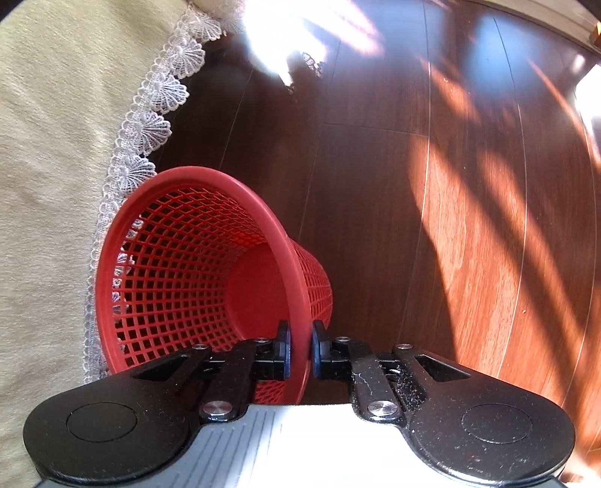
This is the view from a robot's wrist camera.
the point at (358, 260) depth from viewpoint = 336 mm.
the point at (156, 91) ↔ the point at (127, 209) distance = 207 mm.
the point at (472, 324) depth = 282 mm.
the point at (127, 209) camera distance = 167 mm.
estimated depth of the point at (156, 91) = 267 mm.
